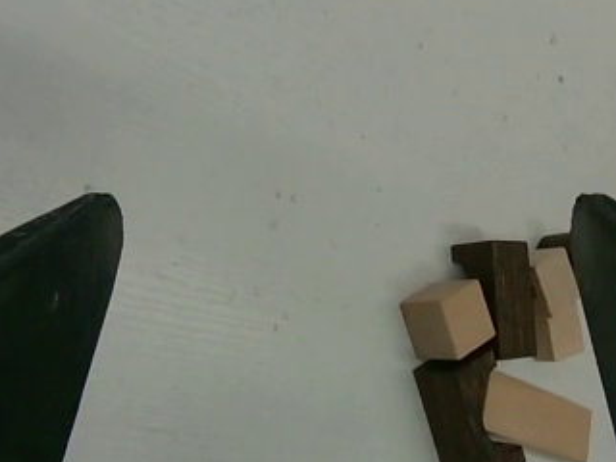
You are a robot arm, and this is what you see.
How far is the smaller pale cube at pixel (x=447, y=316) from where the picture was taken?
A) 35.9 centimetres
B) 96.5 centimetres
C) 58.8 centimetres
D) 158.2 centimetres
A)

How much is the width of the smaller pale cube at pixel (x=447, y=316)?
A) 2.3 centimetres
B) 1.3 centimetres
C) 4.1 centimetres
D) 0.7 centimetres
C)

